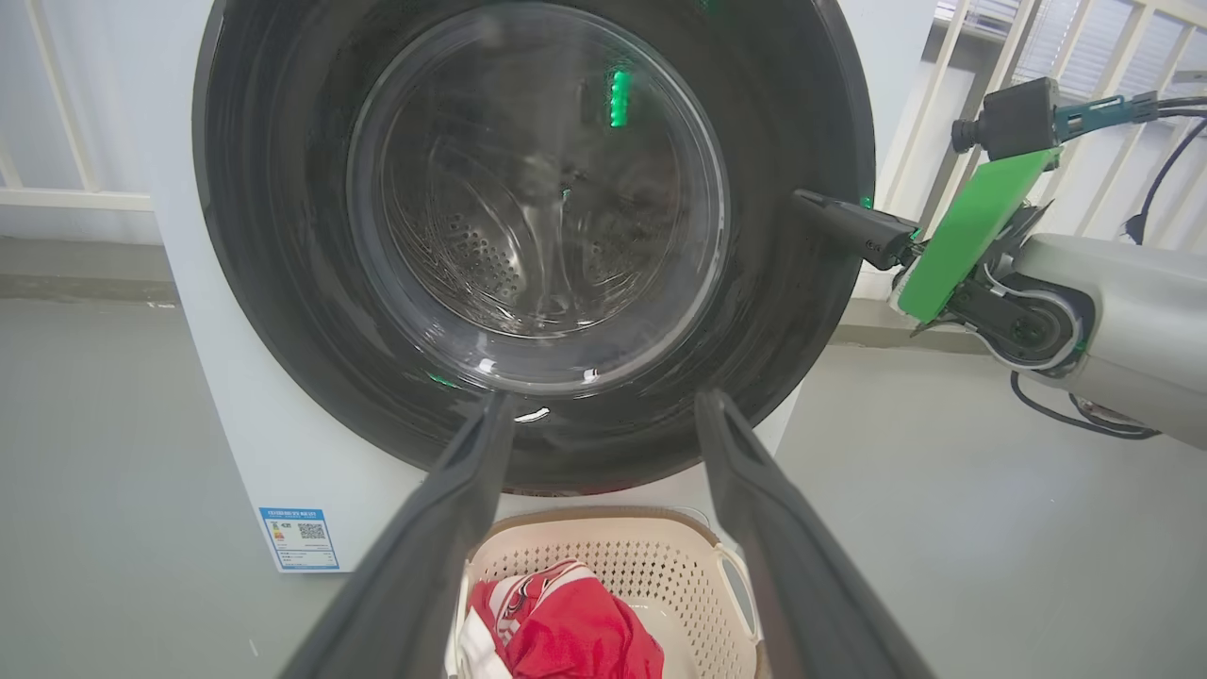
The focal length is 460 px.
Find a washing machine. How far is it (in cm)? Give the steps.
Position in the image: (475, 182)
Edges: (178, 286), (851, 286)
Span in the image = 851 - 178 = 673 px
Real span: about 56.7 cm
Depth = focal length * real span / span in the image = 460 * 56.7 / 673 = 38.8 cm
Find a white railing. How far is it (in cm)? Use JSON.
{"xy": [110, 201], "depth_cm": 121.4}
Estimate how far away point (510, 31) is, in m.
0.33
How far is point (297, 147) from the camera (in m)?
0.33
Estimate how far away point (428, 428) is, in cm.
44.1
